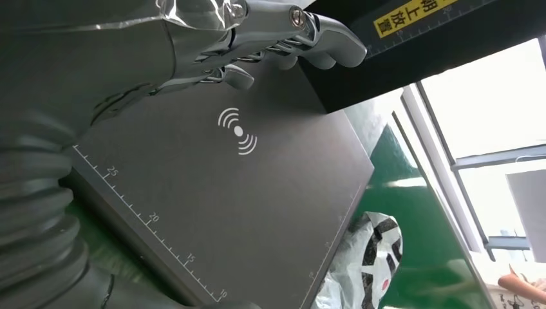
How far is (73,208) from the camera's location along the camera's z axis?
19.2cm

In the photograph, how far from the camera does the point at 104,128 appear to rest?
0.203 metres

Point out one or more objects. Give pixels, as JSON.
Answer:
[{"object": "plate", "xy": [238, 193]}]
